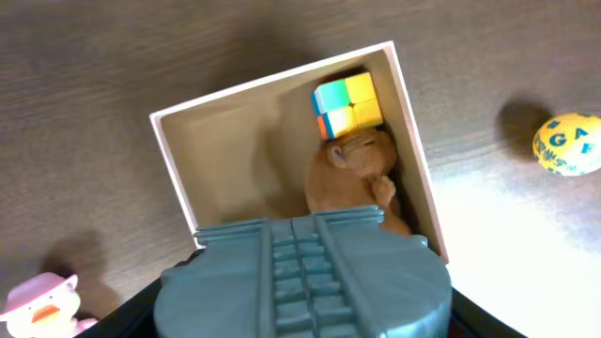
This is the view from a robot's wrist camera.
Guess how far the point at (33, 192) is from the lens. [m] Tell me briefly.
Roughly 0.306 m from the viewpoint.
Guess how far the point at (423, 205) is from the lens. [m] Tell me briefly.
Roughly 0.257 m from the viewpoint.
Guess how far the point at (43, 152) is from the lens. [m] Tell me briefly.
Roughly 0.304 m from the viewpoint.
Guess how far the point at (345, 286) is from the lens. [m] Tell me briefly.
Roughly 0.064 m from the viewpoint.
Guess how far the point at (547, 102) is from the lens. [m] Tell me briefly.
Roughly 0.356 m from the viewpoint.
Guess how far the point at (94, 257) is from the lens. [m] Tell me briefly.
Roughly 0.317 m from the viewpoint.
